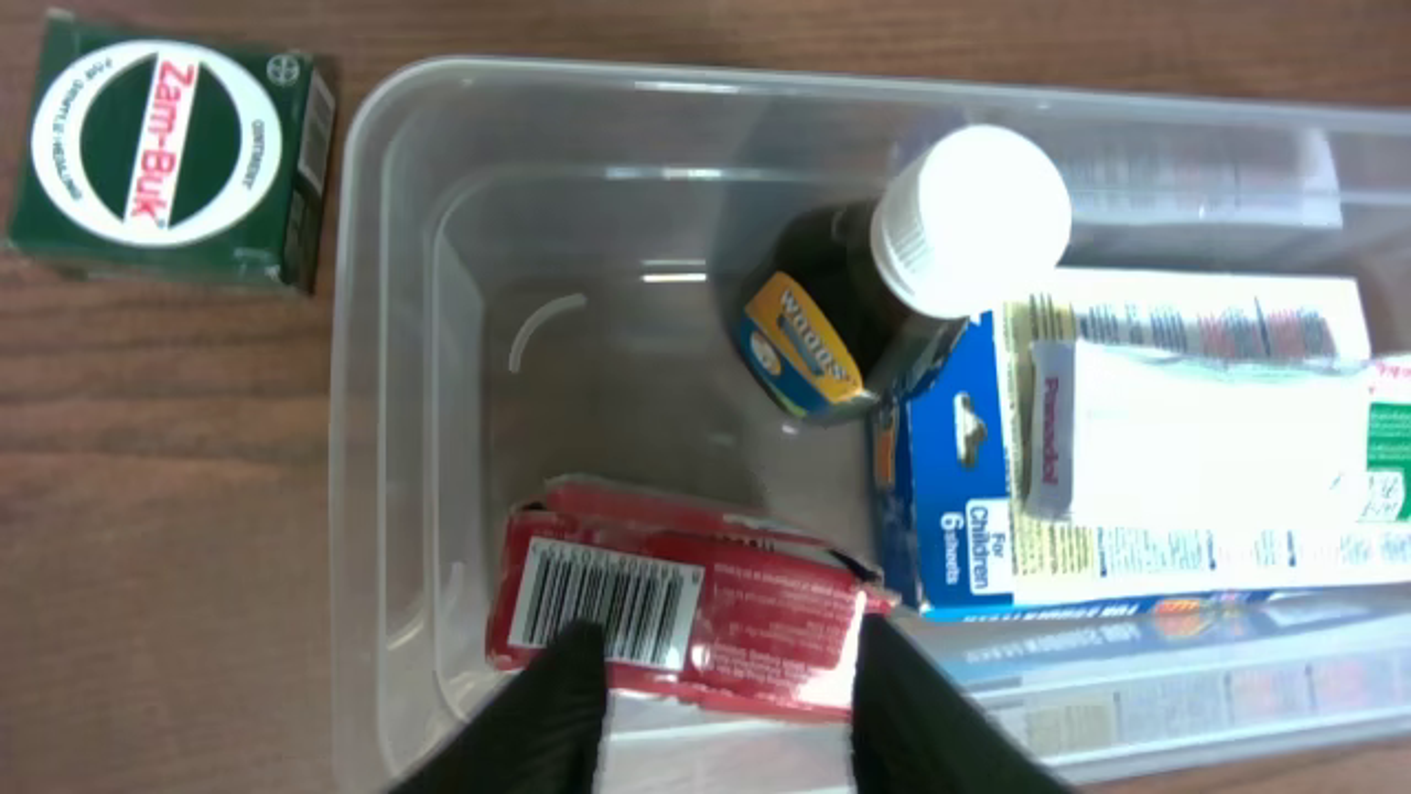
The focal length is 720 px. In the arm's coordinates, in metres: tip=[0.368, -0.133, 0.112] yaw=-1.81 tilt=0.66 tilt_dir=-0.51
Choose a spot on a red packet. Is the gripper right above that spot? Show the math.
Red packet: pixel (728, 603)
Spot straight below the gripper: (668, 621)
Error right in the image: about 0.011 m
Error up in the image: about 0.003 m
Image right, in the arm's axes = (cos(yaw), sin(yaw)) = (cos(-1.81), sin(-1.81)) = (-0.237, -0.972)
Image up, in the arm's axes = (-sin(yaw), cos(yaw)) = (0.972, -0.237)
Move = error right * image right + error up * image up = 0.011 * (-0.237, -0.972) + 0.003 * (0.972, -0.237) = (0.000, -0.011) m
Goal = tip + move = (0.368, -0.133) + (0.000, -0.011) = (0.368, -0.144) m
Distance to move = sqrt(0.000^2 + (-0.011)^2) = 0.011 m
Lined up (within 0.02 m)? 0.011 < 0.02, so yes
